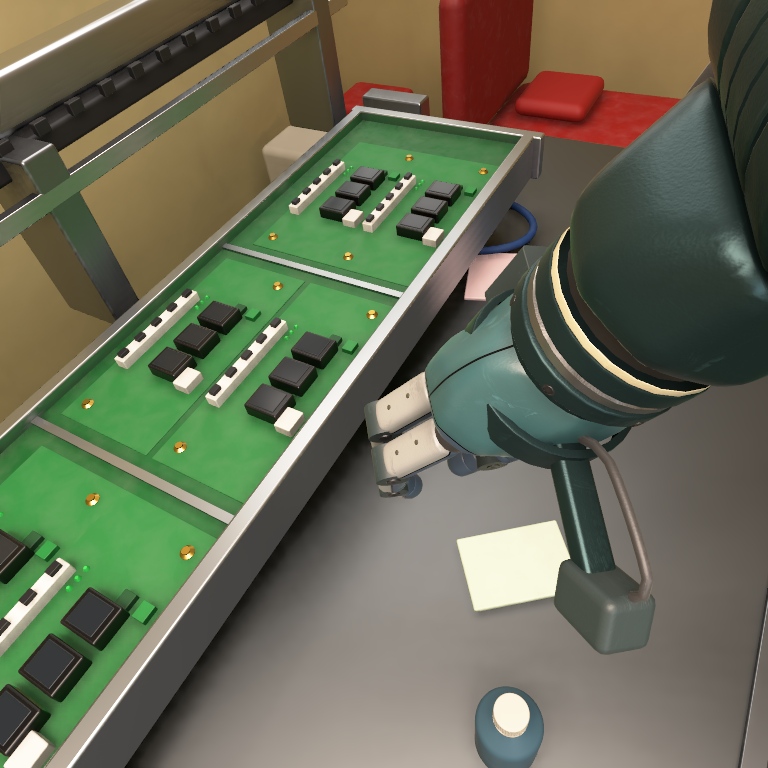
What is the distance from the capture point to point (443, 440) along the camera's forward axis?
21.9 cm

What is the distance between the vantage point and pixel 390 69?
108.24 inches

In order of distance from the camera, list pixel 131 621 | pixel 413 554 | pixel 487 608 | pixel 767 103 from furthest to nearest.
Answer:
1. pixel 413 554
2. pixel 487 608
3. pixel 131 621
4. pixel 767 103

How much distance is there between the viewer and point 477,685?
70.7 cm

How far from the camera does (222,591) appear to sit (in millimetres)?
680

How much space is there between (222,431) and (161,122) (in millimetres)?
570

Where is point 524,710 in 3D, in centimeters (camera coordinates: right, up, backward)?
(13.3, -30.8, -56.9)

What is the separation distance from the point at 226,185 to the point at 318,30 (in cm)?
130.3

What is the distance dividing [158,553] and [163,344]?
1.169 feet

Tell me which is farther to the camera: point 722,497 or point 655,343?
point 722,497

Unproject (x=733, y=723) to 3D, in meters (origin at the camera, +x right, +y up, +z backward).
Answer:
(0.380, -0.369, -0.655)

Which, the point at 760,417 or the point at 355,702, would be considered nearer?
the point at 355,702

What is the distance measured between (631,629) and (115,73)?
1.15 m

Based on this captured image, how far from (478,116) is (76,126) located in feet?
4.28

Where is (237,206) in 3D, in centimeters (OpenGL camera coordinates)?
(-62.8, 76.1, -258.6)

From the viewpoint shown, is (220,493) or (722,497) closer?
(220,493)

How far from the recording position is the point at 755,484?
83.5 centimetres

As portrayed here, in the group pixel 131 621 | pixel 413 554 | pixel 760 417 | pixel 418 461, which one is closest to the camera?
pixel 418 461

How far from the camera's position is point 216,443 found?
2.598ft

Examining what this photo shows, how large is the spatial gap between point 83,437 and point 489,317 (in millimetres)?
774

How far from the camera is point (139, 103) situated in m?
2.02

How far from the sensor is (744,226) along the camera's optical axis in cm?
11.6

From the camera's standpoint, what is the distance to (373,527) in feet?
2.81
